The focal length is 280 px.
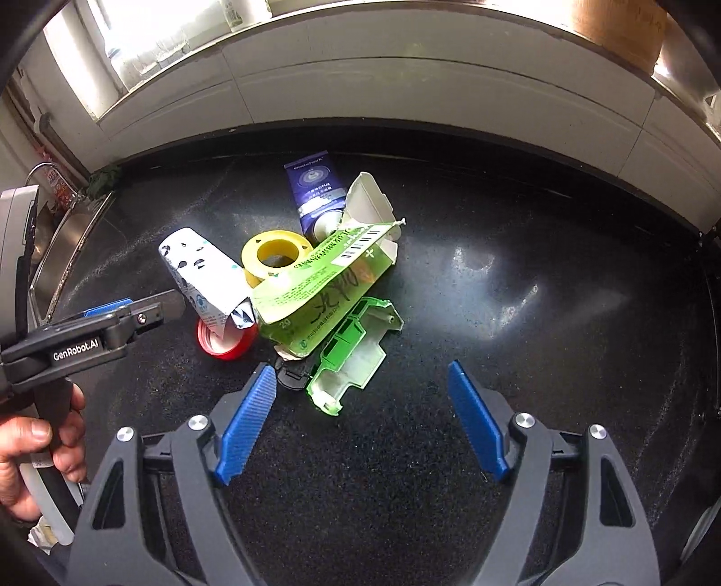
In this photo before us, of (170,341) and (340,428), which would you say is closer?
(340,428)

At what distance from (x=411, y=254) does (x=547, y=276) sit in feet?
0.391

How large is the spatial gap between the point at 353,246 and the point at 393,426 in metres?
0.120

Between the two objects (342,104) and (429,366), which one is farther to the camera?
(342,104)

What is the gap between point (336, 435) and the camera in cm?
16.9

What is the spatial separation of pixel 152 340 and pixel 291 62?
32.2cm

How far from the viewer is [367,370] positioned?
0.182m

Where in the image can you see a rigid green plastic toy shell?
(356, 356)

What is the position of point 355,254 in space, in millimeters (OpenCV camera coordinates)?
(-4, -24, 161)

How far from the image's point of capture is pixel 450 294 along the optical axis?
20.1cm

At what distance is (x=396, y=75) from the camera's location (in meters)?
0.198

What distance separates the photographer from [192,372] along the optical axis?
0.665 ft

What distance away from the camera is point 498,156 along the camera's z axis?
0.745ft

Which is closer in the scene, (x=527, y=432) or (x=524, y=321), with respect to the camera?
(x=527, y=432)

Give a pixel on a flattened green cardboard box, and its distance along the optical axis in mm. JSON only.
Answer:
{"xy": [320, 280], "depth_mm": 156}

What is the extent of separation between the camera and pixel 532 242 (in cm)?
20.9

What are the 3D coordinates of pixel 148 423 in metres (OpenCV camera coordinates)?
(-0.206, 0.124, 0.185)

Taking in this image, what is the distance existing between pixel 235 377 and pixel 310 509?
0.382 ft

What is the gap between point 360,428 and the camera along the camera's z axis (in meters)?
0.170
